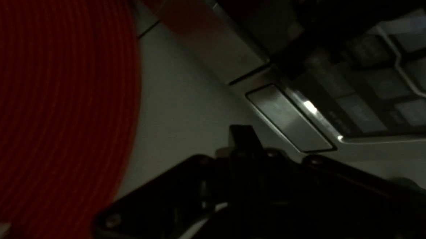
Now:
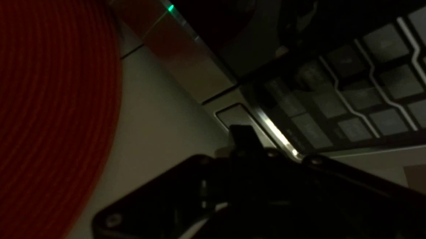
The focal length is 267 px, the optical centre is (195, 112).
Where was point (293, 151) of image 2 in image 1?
[337, 135]
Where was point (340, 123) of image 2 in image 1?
[398, 106]
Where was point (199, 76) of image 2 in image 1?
[224, 54]
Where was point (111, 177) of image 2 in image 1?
[136, 168]
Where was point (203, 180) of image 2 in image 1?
on the gripper
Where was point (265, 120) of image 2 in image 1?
[303, 101]
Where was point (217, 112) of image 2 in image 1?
[246, 93]
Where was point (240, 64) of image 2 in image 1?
[272, 39]
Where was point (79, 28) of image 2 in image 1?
[89, 9]
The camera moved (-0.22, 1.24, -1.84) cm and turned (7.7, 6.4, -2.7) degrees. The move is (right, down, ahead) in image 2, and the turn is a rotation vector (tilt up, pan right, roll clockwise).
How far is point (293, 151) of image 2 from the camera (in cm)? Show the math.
Same point in image 1: (337, 135)
Lens distortion: small
Corrected for the turn = (337, 135) rotated by (-7.7, -6.4, 2.7) degrees = (301, 176)
Shift in y = 176 - 151 = 25 px
Pixels from centre = 176 - 112 = 64 px
Depth = (focal length · move down - pixels from centre · move ahead) / shift = (267 · 1.24 - 64 · (-1.84)) / 25 = (331.08 - (-117.76)) / 25 = 448.84 / 25 = 18.0 cm
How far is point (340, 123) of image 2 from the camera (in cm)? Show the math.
Same point in image 1: (398, 106)
Lens distortion: small
Corrected for the turn = (398, 106) rotated by (-7.7, -6.4, 2.7) degrees = (355, 149)
Shift in y = 149 - 123 = 26 px
Pixels from centre = 149 - 112 = 37 px
Depth = (focal length · move down - pixels from centre · move ahead) / shift = (267 · 1.24 - 37 · (-1.84)) / 26 = (331.08 - (-68.08)) / 26 = 399.16 / 26 = 15.4 cm
